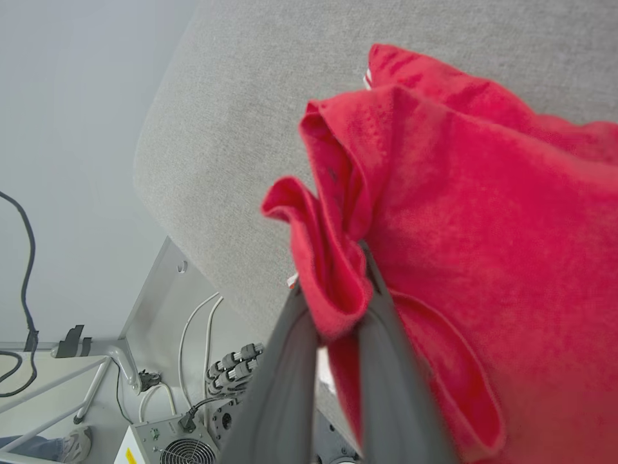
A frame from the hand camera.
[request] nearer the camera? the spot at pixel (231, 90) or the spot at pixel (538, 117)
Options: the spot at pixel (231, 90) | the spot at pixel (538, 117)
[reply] the spot at pixel (538, 117)
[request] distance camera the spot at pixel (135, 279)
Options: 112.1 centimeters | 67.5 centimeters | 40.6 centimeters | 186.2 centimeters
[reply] 112.1 centimeters
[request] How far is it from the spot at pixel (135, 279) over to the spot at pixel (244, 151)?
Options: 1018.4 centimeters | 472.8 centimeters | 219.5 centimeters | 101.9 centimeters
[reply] 101.9 centimeters
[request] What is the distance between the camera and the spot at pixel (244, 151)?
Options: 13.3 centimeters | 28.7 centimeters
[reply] 28.7 centimeters
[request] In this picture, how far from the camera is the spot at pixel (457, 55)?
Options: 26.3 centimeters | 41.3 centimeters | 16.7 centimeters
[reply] 16.7 centimeters
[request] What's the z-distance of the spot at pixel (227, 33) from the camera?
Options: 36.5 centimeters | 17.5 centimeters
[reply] 36.5 centimeters
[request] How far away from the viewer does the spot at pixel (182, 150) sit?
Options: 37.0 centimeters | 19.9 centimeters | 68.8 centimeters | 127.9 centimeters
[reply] 37.0 centimeters
